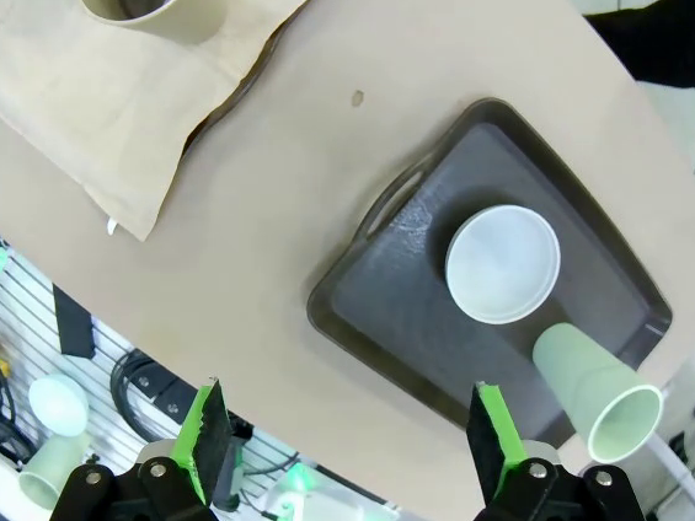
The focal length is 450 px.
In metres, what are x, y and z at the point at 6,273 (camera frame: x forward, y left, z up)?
(0.564, 0.542, -0.013)

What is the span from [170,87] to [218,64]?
2.00 inches

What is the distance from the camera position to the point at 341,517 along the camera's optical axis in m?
0.667

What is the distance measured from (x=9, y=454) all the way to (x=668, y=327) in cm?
113.4

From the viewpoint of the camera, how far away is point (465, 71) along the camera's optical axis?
0.399 metres

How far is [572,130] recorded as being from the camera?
0.420 metres

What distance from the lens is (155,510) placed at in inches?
3.16

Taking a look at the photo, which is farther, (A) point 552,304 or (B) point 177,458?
(A) point 552,304

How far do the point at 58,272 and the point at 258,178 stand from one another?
257 mm

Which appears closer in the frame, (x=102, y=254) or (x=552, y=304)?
(x=102, y=254)

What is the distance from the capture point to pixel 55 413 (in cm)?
58.8

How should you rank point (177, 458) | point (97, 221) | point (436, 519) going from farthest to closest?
point (436, 519) → point (97, 221) → point (177, 458)

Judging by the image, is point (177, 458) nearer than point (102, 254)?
Yes

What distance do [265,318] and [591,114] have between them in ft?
1.365

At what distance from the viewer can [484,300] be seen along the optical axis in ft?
1.414

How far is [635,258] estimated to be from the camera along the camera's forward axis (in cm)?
43.5

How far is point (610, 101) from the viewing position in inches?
16.22

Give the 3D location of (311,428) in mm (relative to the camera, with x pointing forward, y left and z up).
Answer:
(505, 42, -200)

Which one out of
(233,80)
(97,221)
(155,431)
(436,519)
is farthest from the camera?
(155,431)

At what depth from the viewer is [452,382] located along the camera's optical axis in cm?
49.3

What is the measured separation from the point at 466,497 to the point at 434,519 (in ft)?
0.197

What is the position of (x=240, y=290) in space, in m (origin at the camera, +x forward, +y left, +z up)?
(0.451, 0.110, -0.031)

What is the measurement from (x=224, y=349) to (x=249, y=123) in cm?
24.0
